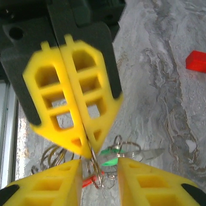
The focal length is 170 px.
Input: The green-headed key near (110, 156) is how far from the camera? Measure in inches.
Output: Approximately 10.3 inches.
Input: How far back from the lens is the spot at (141, 37)? Measure in inches.
Output: Approximately 15.7 inches.
Input: Is it the case that the spot at (65, 16) is closer to the camera than the spot at (14, 115)?
Output: Yep.
Input: I'd like the distance from the camera to the spot at (100, 38). Measure in inches.
Output: Approximately 3.3 inches.
